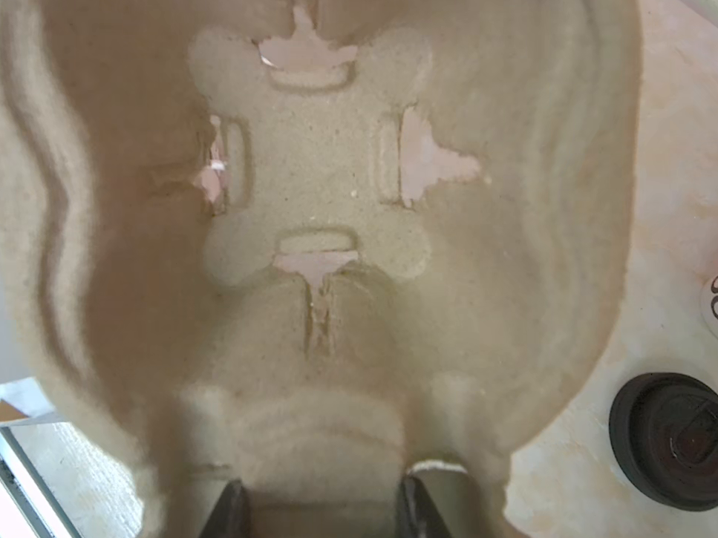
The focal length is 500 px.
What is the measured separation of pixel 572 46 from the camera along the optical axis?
0.076 meters

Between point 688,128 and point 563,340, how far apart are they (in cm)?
49.0

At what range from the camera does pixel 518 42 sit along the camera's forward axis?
0.083 meters

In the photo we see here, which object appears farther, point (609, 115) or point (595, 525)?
point (595, 525)

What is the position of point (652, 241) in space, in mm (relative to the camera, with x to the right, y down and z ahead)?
(250, -25, 452)

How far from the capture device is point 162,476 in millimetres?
93

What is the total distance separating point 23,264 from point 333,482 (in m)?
0.064

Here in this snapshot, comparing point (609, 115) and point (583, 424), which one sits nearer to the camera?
point (609, 115)

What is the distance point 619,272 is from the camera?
89 millimetres

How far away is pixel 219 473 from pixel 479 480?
49 mm

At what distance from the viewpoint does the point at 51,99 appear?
71 millimetres

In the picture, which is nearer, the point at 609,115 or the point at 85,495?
the point at 609,115

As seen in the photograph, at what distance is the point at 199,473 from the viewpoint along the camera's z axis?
0.316ft

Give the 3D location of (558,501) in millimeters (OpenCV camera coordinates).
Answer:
(147, 160, 402)

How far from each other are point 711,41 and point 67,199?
24.05 inches

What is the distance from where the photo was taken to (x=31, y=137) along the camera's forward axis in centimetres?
7.0

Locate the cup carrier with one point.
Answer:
(309, 167)

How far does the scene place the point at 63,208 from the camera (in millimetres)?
75
